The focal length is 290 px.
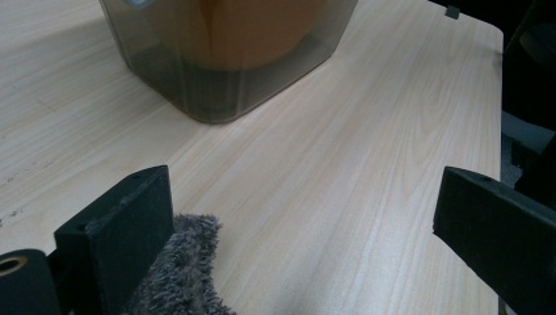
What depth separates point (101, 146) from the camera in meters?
0.194

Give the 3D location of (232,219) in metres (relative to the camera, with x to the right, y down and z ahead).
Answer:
(-0.028, 0.038, 0.176)

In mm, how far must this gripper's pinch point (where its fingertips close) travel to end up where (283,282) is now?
76

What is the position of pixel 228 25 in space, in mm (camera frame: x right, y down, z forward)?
(-28, -75, 162)

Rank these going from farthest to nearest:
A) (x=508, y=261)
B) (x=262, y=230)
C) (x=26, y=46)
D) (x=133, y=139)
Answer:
(x=26, y=46) → (x=133, y=139) → (x=262, y=230) → (x=508, y=261)

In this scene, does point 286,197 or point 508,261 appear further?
point 286,197

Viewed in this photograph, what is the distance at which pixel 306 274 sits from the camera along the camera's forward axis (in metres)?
0.162

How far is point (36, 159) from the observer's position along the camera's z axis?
0.589 ft

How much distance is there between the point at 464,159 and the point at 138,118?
0.272 meters

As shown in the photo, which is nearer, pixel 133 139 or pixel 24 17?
pixel 133 139

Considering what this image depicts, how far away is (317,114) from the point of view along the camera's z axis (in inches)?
9.88

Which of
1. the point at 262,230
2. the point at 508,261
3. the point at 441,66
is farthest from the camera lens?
the point at 441,66

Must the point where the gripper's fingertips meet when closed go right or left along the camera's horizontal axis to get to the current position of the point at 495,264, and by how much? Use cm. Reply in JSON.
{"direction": "right", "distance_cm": 4.2}

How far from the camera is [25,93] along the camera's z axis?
0.212m

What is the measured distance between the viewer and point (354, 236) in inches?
7.19

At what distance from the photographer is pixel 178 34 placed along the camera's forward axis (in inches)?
6.64

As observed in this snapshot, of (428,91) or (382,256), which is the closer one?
(382,256)

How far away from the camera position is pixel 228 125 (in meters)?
0.226

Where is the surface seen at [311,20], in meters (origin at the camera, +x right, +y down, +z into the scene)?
(0.026, -0.109, 0.226)

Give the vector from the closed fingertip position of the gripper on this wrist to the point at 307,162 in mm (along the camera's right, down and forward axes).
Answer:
(13, -4, 102)

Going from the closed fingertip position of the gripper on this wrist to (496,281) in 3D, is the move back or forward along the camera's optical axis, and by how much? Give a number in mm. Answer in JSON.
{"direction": "back", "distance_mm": 46}

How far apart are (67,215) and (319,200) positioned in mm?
152

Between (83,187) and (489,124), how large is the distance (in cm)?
35.6

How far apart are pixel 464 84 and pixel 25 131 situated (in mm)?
414

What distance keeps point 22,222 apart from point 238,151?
0.426ft

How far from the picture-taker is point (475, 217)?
72 mm

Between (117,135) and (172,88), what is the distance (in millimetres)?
52
